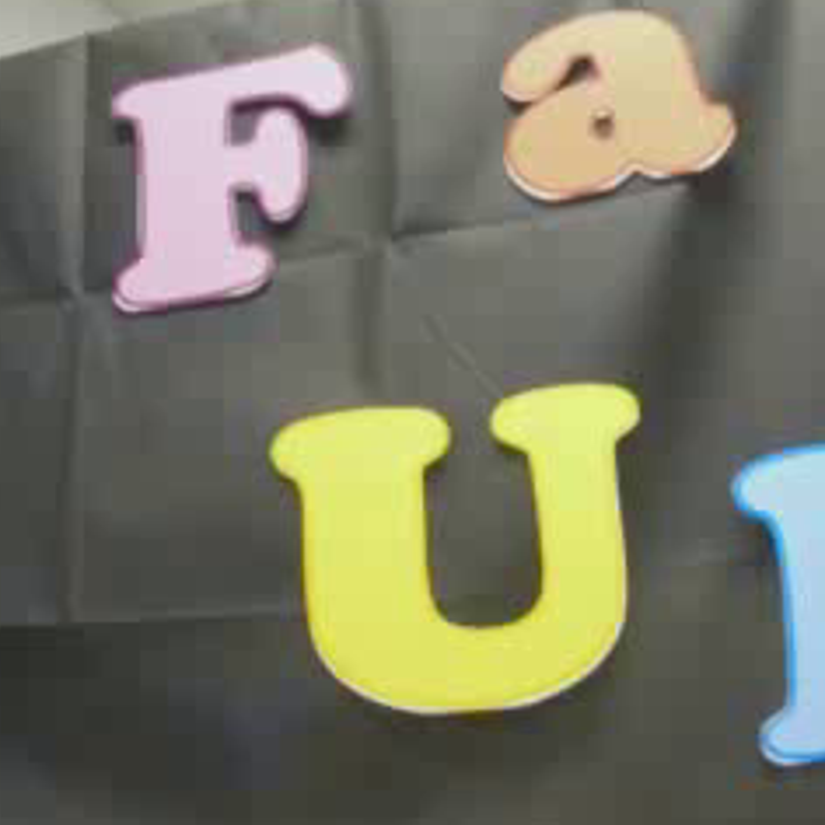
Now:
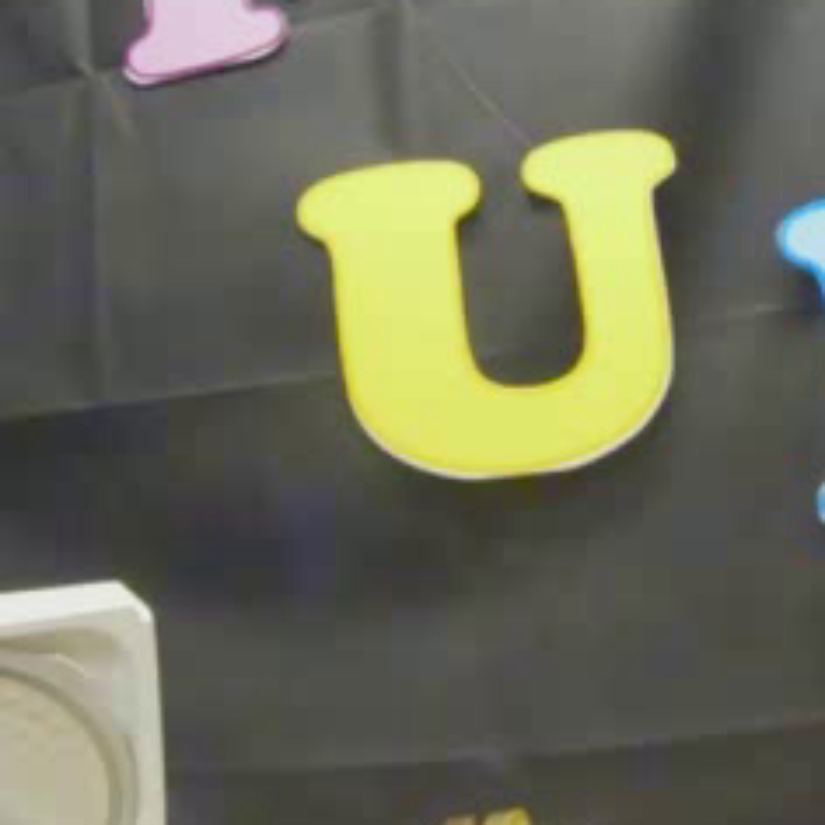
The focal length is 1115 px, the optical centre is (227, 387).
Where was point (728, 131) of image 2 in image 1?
[692, 382]
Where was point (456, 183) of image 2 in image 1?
[426, 430]
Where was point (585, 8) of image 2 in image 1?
[561, 259]
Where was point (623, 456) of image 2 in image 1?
[573, 695]
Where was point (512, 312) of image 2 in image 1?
[473, 557]
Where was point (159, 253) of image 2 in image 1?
[134, 479]
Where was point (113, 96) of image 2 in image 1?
[101, 321]
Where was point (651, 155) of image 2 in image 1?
[616, 408]
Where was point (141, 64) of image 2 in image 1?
[129, 292]
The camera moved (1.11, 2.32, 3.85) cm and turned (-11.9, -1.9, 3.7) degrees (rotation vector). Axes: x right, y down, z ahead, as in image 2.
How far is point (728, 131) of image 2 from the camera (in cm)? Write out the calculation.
Same point in image 1: (692, 382)
Lens distortion: too large to triangulate
Estimated depth ≈ 93.0 cm
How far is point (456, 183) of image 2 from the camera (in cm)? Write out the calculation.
Same point in image 1: (426, 430)
Lens distortion: too large to triangulate
Estimated depth ≈ 104.0 cm
